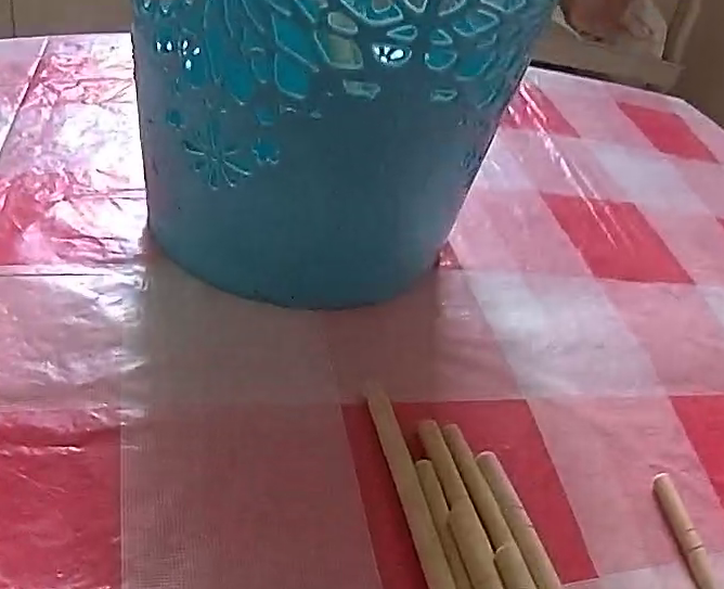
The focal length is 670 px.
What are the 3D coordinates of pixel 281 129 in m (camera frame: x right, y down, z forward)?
(-0.018, -0.040, 0.155)

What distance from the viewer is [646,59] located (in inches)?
35.27

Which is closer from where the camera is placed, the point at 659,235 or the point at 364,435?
the point at 364,435

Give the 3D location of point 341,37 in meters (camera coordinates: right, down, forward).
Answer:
(-0.003, -0.056, 0.137)

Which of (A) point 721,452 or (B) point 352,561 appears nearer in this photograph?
(B) point 352,561

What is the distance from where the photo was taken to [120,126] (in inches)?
10.24

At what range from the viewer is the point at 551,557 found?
148mm

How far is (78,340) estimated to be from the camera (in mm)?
168

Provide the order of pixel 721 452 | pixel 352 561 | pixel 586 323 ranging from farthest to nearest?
pixel 586 323
pixel 721 452
pixel 352 561

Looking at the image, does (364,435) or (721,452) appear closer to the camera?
(364,435)

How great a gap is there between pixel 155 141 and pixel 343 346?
0.257 feet

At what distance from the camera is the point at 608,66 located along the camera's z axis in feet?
2.931

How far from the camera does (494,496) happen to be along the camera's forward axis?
15.5cm

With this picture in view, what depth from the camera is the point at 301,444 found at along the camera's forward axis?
0.159m

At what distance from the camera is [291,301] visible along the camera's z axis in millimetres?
194

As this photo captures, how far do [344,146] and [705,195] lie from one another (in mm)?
257

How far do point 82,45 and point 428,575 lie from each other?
316 millimetres

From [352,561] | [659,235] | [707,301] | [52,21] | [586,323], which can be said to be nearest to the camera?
[352,561]

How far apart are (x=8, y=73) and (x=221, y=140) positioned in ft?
0.651

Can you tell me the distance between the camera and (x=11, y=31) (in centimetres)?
92.2

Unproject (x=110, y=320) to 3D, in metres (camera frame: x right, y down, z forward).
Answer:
(-0.069, 0.006, 0.176)

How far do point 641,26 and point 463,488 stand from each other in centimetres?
96.0

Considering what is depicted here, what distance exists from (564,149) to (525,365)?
0.167 m
